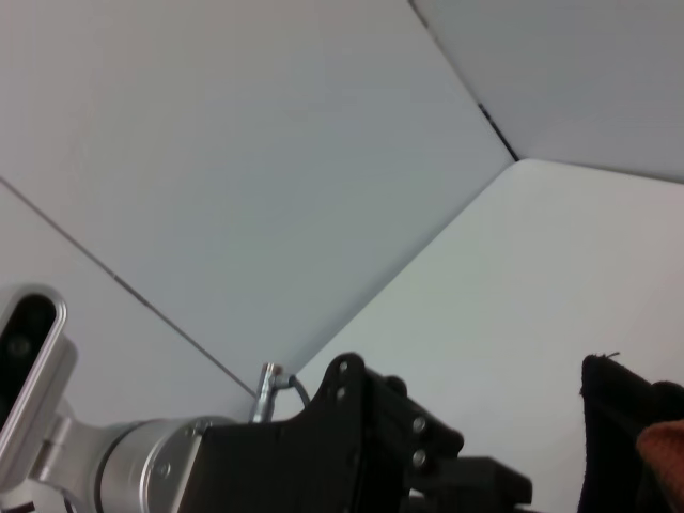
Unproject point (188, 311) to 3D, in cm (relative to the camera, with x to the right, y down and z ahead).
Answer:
(-16.5, 5.5, 66.5)

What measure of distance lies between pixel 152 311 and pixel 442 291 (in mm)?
291

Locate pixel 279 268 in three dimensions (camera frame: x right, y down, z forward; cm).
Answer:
(-7.4, 1.1, 68.8)

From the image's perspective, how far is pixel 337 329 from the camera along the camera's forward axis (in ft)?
2.403

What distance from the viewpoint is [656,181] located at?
0.563 metres

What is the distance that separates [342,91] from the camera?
66.0cm

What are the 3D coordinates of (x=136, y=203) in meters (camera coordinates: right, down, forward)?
(-0.202, -0.052, 0.616)

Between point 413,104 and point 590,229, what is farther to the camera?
point 413,104

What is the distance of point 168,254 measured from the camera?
25.23 inches

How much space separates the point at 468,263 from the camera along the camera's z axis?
2.126ft

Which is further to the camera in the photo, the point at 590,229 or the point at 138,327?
the point at 138,327

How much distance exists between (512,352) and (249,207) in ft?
0.981

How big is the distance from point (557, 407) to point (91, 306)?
434mm

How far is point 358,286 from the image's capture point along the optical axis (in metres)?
0.729

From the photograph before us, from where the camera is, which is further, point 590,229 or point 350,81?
point 350,81

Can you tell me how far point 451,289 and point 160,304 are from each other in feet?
0.953

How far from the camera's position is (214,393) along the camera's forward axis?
701mm

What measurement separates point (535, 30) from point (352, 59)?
0.182 meters

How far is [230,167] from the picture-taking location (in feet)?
2.096

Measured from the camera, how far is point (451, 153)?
730mm

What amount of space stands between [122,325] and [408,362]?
286mm
